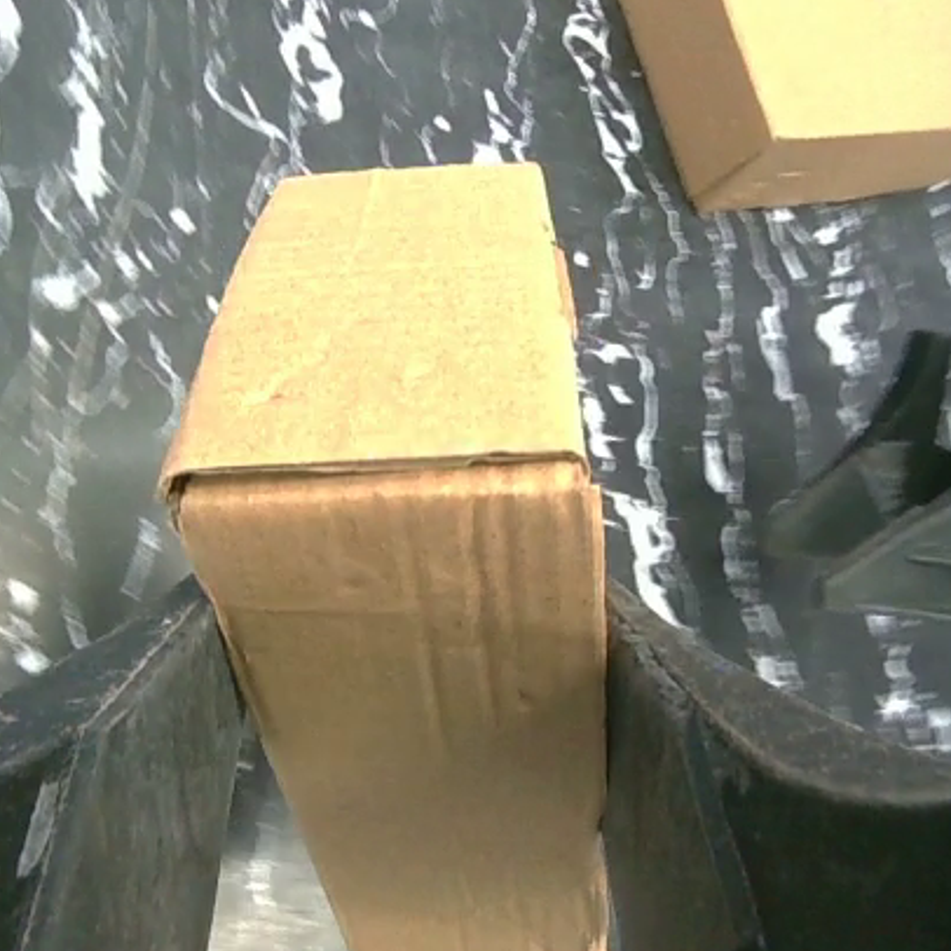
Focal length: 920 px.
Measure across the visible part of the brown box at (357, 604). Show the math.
Real size ≈ 4.9 cm
Opposite edges: (219, 610), (603, 594)
Apparent size = √((603 - 219)² + (610 - 594)²) = 384 px
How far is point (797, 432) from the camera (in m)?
0.479
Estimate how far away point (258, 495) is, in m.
0.107
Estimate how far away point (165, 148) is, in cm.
34.9
